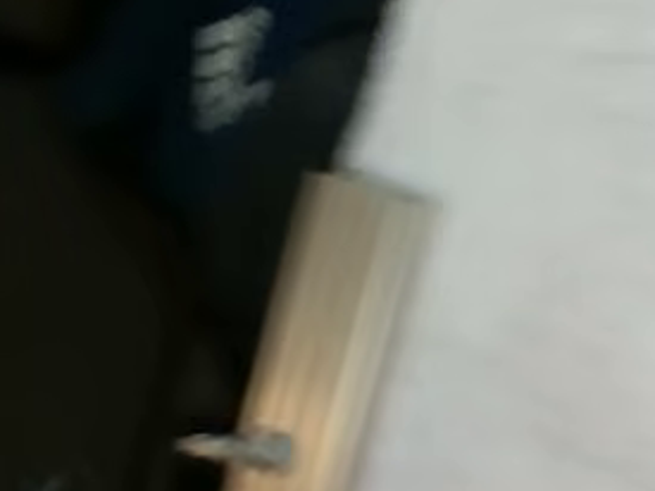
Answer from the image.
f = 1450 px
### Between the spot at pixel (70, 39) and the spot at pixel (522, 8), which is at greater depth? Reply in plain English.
The spot at pixel (70, 39).

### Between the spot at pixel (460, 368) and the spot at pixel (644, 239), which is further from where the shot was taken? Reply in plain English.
The spot at pixel (460, 368) lies farther out.

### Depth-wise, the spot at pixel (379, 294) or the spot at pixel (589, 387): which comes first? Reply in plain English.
The spot at pixel (589, 387) is closer.

